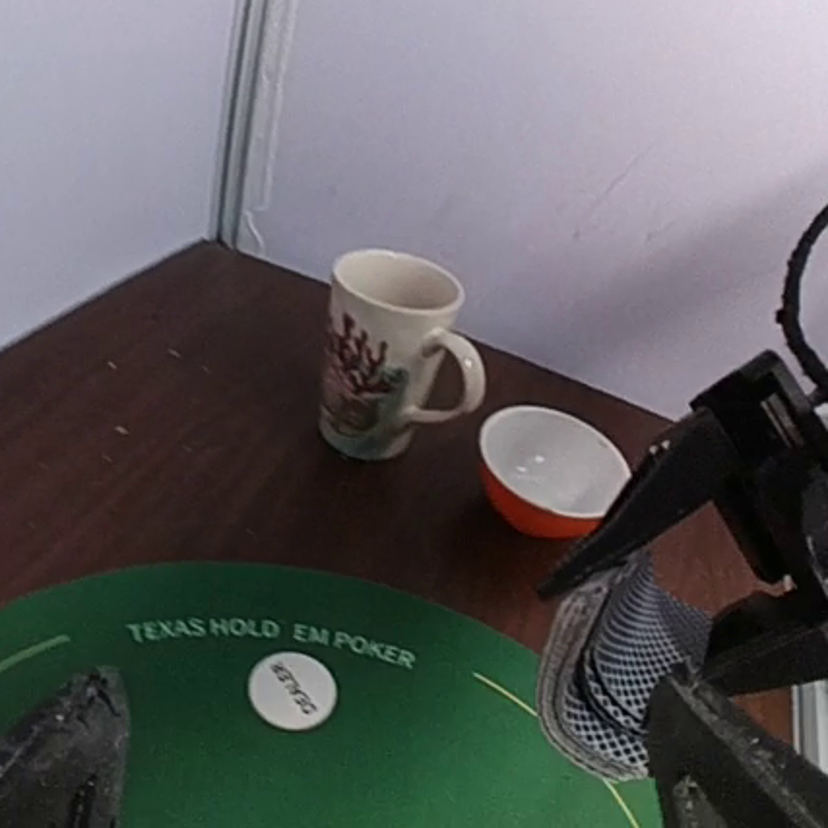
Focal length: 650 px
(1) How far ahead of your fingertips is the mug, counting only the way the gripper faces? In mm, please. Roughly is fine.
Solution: 338 mm.
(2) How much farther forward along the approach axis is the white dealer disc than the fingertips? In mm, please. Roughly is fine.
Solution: 159 mm.
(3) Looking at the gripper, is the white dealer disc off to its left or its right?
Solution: Left.
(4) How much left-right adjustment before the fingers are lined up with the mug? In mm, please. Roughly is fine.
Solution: Left: 9 mm.
